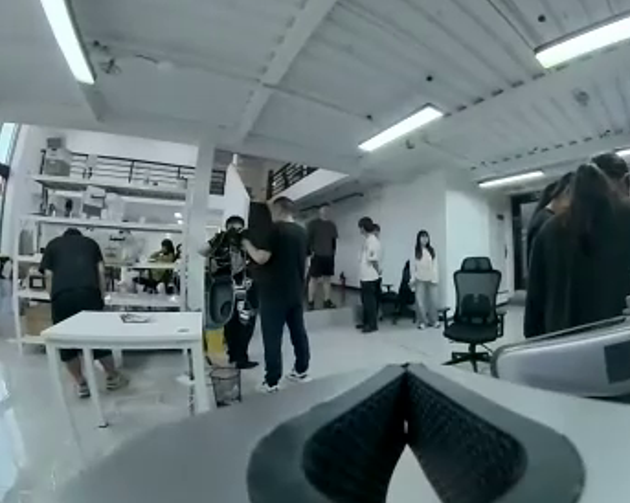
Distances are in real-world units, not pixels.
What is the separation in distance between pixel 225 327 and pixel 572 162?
5.393 m

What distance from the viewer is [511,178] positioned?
135.70 inches

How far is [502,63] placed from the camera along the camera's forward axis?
1683 mm

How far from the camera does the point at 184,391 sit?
7.270 feet

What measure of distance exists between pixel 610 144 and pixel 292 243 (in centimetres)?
431.7

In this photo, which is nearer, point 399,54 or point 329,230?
point 399,54

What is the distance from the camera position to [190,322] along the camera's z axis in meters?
1.606

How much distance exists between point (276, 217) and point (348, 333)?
2300 mm

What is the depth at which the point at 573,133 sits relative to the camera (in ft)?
7.971

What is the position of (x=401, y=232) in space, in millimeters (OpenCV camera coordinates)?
(1562, -344, 4892)

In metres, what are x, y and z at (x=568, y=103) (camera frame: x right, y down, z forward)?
(2.640, -1.621, 1.906)

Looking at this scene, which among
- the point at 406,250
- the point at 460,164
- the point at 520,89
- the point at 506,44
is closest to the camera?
the point at 506,44

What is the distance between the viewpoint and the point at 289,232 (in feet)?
7.288

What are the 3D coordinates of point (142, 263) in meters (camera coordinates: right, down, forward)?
(-1.901, 0.151, 3.015)

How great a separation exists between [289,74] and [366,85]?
2.467 feet

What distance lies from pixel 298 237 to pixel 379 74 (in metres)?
1.661

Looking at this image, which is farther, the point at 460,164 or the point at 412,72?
the point at 460,164

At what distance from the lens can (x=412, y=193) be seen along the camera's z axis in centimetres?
469.9

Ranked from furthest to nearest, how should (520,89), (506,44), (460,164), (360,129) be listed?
(460,164) > (360,129) > (520,89) > (506,44)

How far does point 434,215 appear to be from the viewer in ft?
14.104

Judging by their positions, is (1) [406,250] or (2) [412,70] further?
(1) [406,250]

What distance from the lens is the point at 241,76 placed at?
7.844 feet

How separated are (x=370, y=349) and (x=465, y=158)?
3.318 m
